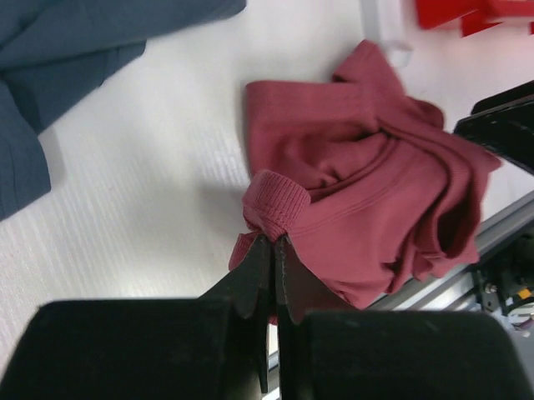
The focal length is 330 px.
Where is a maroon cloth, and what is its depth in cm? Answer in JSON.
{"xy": [373, 192], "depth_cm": 24.3}
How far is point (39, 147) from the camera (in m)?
0.174
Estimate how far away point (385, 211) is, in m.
0.244
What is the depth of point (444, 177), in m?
0.259
